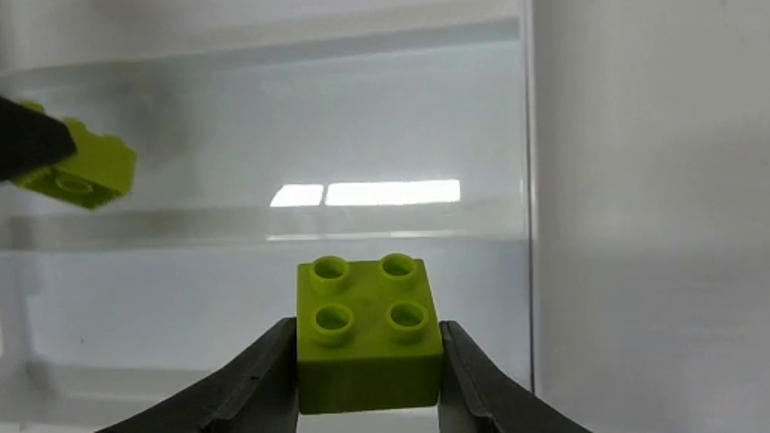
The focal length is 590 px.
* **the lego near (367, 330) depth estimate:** 0.129 metres
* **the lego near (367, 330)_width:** 0.031 metres
